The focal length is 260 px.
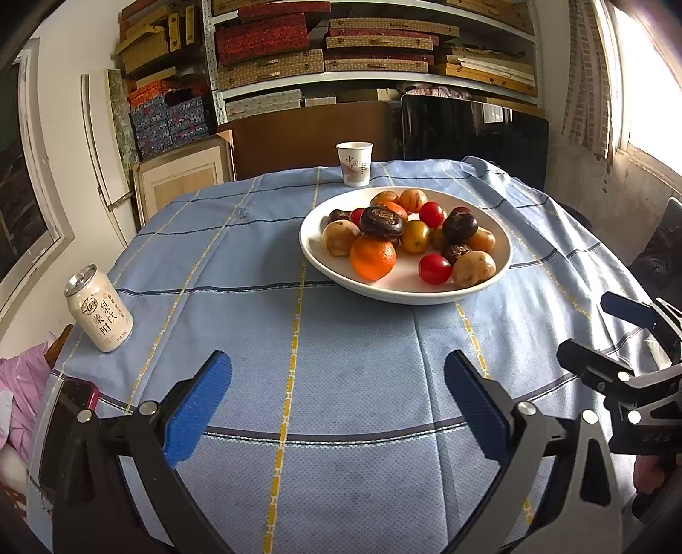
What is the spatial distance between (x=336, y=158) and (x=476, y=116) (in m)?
0.79

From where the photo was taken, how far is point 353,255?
256 millimetres

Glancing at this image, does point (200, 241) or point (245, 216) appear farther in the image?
point (245, 216)

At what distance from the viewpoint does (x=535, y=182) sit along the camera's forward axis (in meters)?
1.18

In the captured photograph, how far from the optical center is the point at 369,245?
0.817 feet

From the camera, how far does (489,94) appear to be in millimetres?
1053

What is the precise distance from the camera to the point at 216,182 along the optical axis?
1178 mm

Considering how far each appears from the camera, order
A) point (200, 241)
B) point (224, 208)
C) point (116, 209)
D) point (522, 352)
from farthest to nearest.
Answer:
point (116, 209) → point (224, 208) → point (200, 241) → point (522, 352)

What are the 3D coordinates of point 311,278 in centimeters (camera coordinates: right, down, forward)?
(-2.8, -0.3, 29.0)

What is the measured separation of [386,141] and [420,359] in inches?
50.41

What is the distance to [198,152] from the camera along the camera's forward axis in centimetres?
110.1

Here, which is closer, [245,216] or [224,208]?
[245,216]

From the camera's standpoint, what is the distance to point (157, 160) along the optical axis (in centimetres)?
109.0

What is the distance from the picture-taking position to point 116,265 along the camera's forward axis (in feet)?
1.13

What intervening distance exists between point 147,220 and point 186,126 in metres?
0.58

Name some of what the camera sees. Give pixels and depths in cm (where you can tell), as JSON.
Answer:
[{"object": "white drink can", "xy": [99, 314]}, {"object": "white bowl", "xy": [503, 252], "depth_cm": 25.5}, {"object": "paper cup", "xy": [355, 164], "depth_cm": 47.7}, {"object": "red-cased phone", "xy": [77, 394]}]

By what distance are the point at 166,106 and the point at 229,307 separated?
1.53 metres

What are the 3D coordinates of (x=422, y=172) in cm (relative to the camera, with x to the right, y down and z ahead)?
(20.3, -25.8, 56.3)
